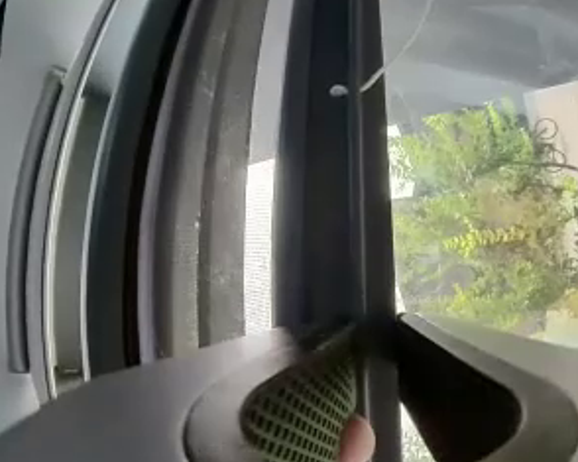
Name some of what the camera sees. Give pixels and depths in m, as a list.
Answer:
- bar (343, 177): 0.113 m

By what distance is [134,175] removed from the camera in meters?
0.26

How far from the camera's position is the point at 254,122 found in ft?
1.06

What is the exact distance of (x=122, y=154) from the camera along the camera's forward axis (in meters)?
0.26

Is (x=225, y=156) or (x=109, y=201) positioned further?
(x=225, y=156)

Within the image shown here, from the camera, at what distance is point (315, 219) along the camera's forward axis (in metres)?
0.12

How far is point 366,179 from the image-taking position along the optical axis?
0.365 ft

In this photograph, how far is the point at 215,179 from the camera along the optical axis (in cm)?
29.1

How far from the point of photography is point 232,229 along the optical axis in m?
0.30

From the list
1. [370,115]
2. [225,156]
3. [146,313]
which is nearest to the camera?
[370,115]

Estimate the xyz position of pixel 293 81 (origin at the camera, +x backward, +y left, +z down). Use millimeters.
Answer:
(-121, 0, -64)

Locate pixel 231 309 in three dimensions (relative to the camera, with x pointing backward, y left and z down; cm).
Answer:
(-29.4, 5.5, 7.4)

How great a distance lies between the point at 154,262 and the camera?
9.96 inches

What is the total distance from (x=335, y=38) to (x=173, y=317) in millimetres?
244

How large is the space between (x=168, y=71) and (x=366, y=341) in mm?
289

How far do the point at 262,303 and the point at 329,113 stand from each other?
222 mm

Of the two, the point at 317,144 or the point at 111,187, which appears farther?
the point at 111,187

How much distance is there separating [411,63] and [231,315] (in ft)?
1.06
